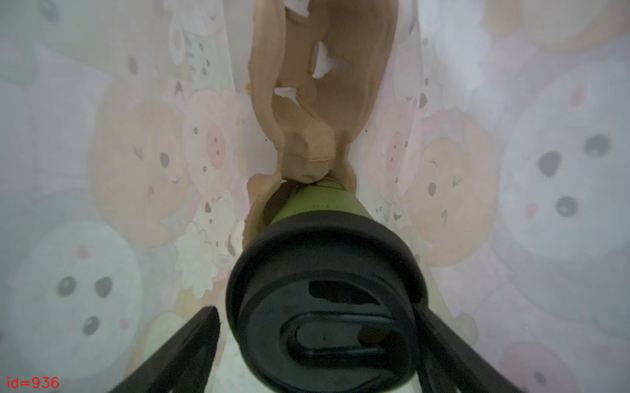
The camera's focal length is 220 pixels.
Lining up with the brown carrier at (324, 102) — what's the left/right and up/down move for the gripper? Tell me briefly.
0.8 cm right and 7.0 cm up should do it.

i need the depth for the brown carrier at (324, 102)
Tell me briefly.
I'd say 16.5 cm.

